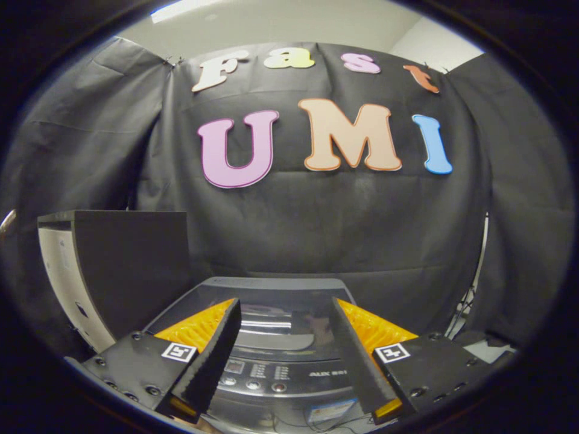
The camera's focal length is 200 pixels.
Query: Depth of the spot at pixel <386, 170> from the viewer? Roughly is fine. Reply in plain English.
Result: It's roughly 57 cm from the lens.
Query: What is the distance between the spot at pixel <427, 163> and the spot at pixel <154, 327>, measured point to point? Roughly is fine. Reply in plain English.
Result: Best guess: 91 cm.
Query: What's the range from the camera to the spot at pixel <260, 82>? Roughly is fine. Reply in plain English.
Result: Roughly 58 cm.
Query: Under 100 cm from the camera, the spot at pixel <453, 243>?
Result: Yes.
Query: So how far is the spot at pixel <307, 108> from the spot at pixel <386, 170>? Roughly is fine. Reply in plain English.
Result: It comes to 34 cm.
Query: The spot at pixel <265, 135> or the spot at pixel <154, 327>, farther from camera? Reply in plain English.
Result: That would be the spot at pixel <265, 135>.
